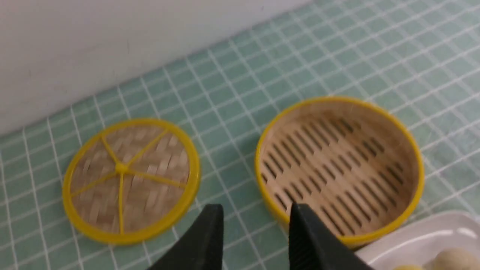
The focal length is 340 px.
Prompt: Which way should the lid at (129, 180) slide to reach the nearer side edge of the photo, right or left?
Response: left

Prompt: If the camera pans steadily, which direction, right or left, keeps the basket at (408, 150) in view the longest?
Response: right

